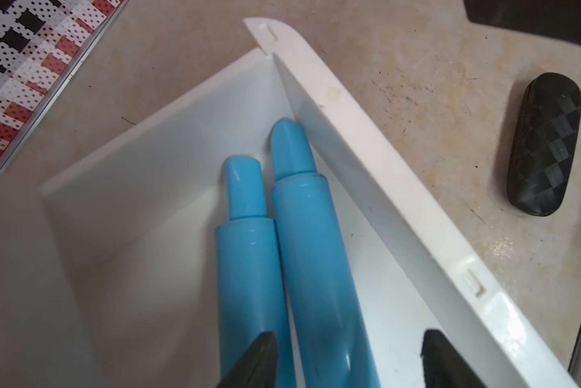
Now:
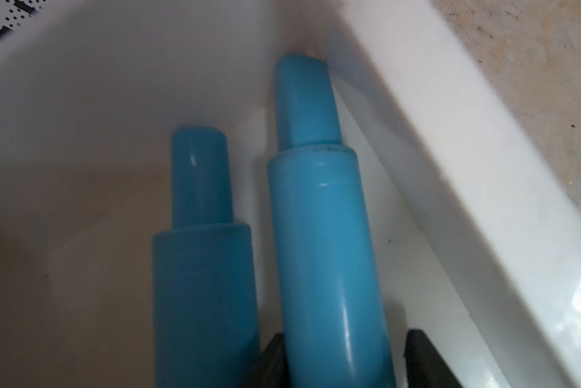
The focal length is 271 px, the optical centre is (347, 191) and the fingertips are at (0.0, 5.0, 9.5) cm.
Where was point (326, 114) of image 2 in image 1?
[306, 155]
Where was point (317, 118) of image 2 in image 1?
[301, 158]
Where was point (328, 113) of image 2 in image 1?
[307, 154]
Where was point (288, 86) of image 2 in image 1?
[284, 139]
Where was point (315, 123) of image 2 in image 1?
[300, 160]
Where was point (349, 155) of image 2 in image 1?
[322, 178]
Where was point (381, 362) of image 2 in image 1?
[355, 309]
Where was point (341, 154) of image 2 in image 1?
[317, 178]
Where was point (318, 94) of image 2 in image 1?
[300, 143]
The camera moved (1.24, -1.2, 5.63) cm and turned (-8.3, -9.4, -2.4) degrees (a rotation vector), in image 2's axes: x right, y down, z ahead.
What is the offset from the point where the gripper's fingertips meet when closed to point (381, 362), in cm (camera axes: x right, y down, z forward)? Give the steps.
In image 1: (355, 309)
Lens distortion: small
Corrected for the turn = (355, 309) rotated by (8.3, 9.4, 2.4) degrees = (395, 267)
Parallax in y = 267 - 362 = -95 px
Pixels from centre = 267 - 191 = 76 px
Depth = (focal length × move down - pixels from centre × move ahead) / parallax = (271 × (-1.2) - 76 × 5.63) / (-95) = (-325.2 - 427.88) / (-95) = -753.08 / (-95) = 7.9 cm
Right of the camera ≈ 1.0 cm
Down from the camera ≈ 4.7 cm
Offset = (right, down, depth) - fingertips = (1.0, 4.7, 7.9) - (0.0, 5.0, 9.5) = (1.0, -0.3, -1.6) cm
Would closing now pinch that exact spot? maybe
